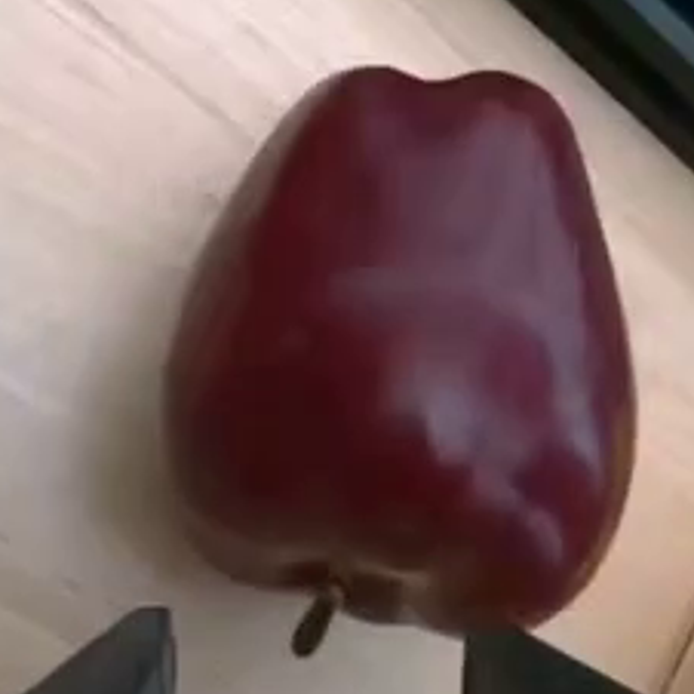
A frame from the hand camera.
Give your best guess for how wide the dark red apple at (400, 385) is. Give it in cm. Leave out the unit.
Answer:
6.6
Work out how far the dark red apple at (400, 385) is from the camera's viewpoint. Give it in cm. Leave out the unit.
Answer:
12.8
